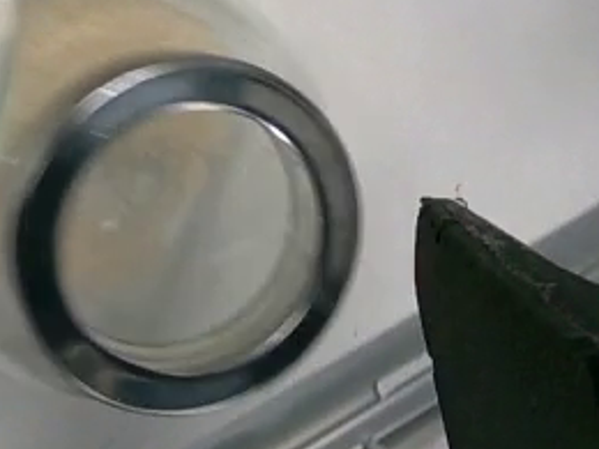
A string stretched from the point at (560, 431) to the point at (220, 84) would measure 3.5 inches.
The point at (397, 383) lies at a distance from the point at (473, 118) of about 3.7 inches.
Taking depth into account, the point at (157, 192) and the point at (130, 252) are 0.8 inches apart.
